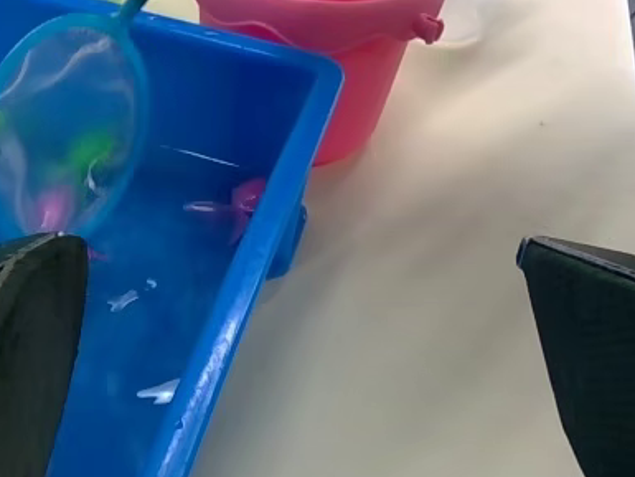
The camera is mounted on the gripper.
Query: how far away is point (502, 132) from the camera in this shot
I need it in centimetres. Leave out the unit.
Result: 39.0
Query: Is point (541, 139) located more distant from the camera compared to point (378, 415)? Return a boolean.
Result: true
Query: Which is closest to the camera between point (12, 200) and point (423, 345)?
Result: point (12, 200)
